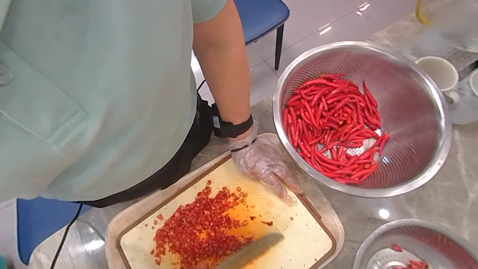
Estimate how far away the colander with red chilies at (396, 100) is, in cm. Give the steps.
Edges: (274, 123), (452, 123)
True size ≈ 34.8 cm
Size in pixels = 452 − 274 = 178 px
Focal length ≈ 210 px
Distance from the camera = focal length × true size / size in pixels = 210 × 34.8 / 178 = 41.1 cm
